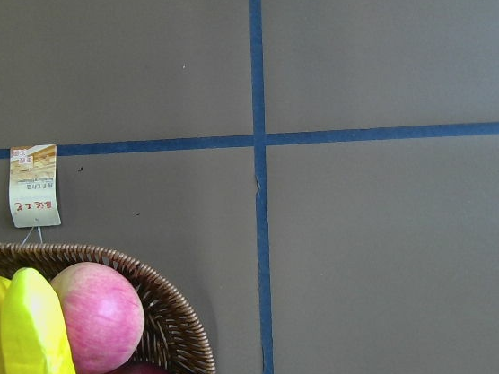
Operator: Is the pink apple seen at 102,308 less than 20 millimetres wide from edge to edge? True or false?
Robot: False.
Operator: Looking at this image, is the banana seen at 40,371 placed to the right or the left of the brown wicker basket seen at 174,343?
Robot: Left.
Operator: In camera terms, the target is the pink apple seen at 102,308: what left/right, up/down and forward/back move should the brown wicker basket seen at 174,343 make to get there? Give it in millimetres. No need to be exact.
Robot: 43 millimetres left, 47 millimetres up, 69 millimetres back.
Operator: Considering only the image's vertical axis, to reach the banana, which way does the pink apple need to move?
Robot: Down.
